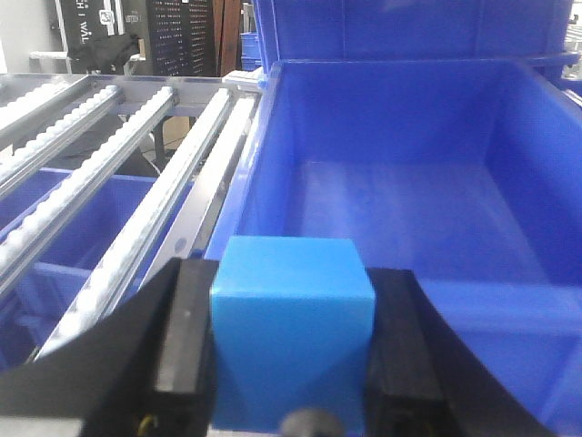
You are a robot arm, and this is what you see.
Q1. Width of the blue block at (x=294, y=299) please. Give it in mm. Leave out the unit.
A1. 32

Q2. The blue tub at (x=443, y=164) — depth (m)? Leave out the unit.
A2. 0.709

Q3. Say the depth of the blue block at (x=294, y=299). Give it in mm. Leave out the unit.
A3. 88

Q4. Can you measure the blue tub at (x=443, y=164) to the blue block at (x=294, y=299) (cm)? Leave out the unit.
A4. 67.5

